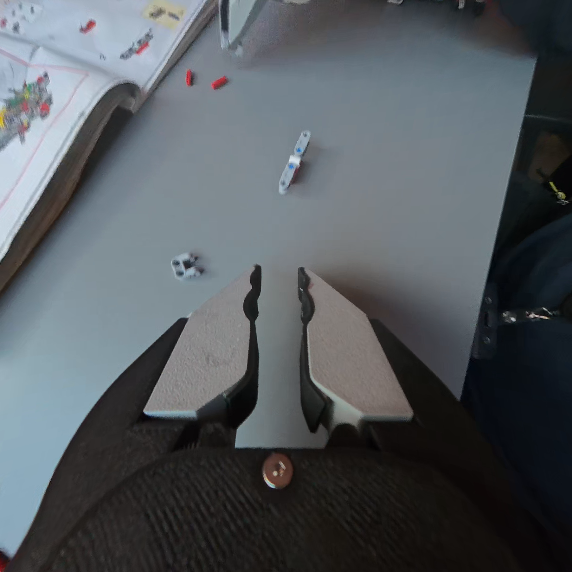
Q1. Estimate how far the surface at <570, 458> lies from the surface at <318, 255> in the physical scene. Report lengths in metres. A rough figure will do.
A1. 0.23 metres

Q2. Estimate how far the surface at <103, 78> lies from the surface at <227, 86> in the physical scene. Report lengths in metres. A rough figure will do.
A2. 0.10 metres

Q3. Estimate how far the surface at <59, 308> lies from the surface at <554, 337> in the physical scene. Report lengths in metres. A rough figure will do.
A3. 0.36 metres

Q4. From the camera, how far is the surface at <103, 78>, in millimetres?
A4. 199 millimetres

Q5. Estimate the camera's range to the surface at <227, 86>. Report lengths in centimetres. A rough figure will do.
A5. 24 centimetres

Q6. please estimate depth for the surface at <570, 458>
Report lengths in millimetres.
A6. 179 millimetres

